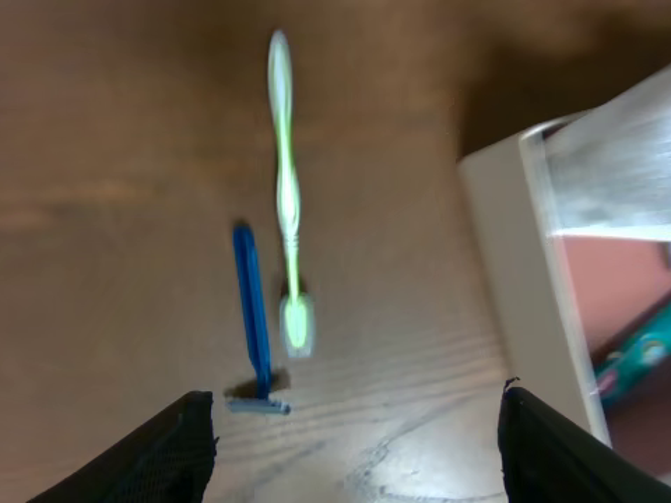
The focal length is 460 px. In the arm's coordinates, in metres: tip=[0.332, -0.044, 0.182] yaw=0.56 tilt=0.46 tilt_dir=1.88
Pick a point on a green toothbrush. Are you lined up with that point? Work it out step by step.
Green toothbrush: at (295, 309)
Where the gripper would land: (308, 301)
Error right in the image ≈ -0.008 m
Error up in the image ≈ -0.005 m
Image right, in the arm's axes = (cos(yaw), sin(yaw)) = (cos(0.56), sin(0.56)) = (0.847, 0.531)
Image up, in the arm's axes = (-sin(yaw), cos(yaw)) = (-0.531, 0.847)
Move = error right * image right + error up * image up = -0.008 * (0.847, 0.531) + (-0.005) * (-0.531, 0.847) = (-0.004, -0.008) m
Goal = tip + move = (0.332, -0.044) + (-0.004, -0.008) = (0.328, -0.052) m
Length of the move = sqrt((-0.004)^2 + (-0.008)^2) = 0.009 m
Lined up (within 0.02 m)? 0.009 < 0.02, so yes
